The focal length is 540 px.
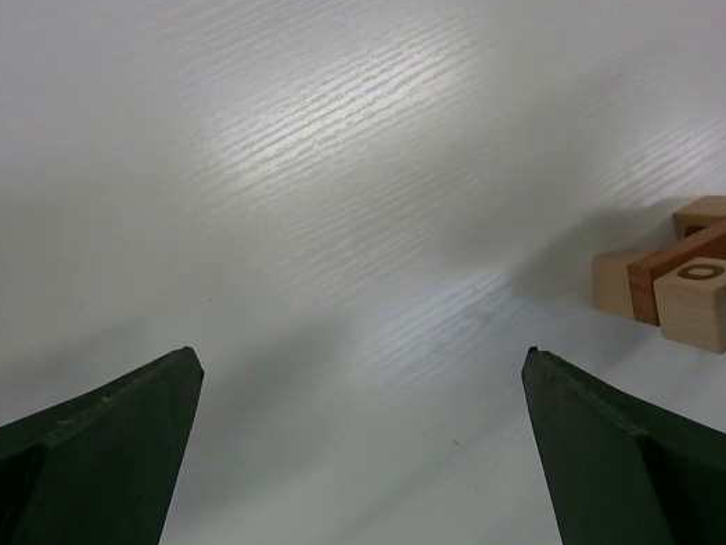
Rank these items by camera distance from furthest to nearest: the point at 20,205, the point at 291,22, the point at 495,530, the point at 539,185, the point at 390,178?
the point at 495,530 > the point at 539,185 > the point at 390,178 > the point at 291,22 > the point at 20,205

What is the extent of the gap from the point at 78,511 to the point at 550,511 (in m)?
0.273

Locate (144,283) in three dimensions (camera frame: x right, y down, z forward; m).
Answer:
(-0.081, 0.004, 0.205)

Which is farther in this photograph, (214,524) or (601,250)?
(601,250)

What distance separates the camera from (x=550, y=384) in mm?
125

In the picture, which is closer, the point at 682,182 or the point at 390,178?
the point at 390,178

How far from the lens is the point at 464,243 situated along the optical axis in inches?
9.94

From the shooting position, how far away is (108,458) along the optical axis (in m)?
0.102

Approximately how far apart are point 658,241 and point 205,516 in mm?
271

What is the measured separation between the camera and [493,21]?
24.2cm

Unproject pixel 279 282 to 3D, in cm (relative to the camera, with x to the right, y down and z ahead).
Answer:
(-3.4, 0.4, 22.3)

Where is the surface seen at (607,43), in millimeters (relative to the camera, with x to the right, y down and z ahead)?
(121, -113, 267)

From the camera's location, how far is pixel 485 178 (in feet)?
0.827

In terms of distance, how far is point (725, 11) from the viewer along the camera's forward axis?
29.3 centimetres

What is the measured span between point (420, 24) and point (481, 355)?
0.501 feet

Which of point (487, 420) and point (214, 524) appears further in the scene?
point (487, 420)

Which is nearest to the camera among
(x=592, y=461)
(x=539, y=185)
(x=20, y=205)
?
(x=592, y=461)

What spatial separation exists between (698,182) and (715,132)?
0.030m

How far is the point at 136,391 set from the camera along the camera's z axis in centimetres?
11.4

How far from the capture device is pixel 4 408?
193 mm

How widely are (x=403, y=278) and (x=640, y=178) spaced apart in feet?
0.485

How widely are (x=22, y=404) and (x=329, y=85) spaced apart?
165 millimetres

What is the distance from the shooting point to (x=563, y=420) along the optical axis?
11.6cm
